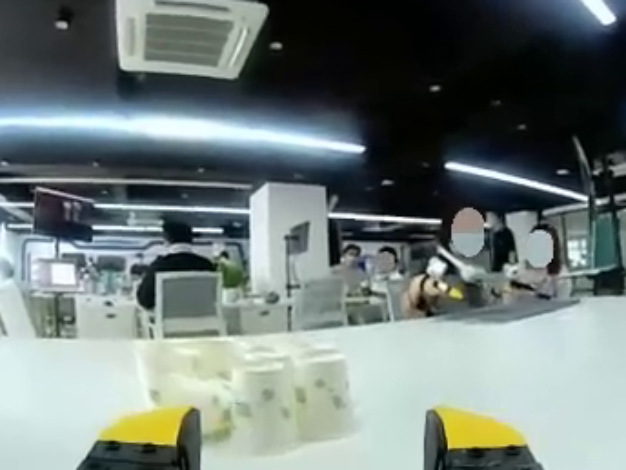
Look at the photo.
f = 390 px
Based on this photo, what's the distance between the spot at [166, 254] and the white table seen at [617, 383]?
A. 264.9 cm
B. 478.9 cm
A. 264.9 cm
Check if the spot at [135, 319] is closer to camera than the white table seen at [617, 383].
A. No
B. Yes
A. No
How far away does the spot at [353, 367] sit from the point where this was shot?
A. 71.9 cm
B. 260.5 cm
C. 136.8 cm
A. 71.9 cm
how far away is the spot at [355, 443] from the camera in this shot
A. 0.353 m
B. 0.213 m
A. 0.353 m
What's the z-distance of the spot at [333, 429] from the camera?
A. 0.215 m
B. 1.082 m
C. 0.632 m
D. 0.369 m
D. 0.369 m
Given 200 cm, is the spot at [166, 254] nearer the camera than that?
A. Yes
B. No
B. No
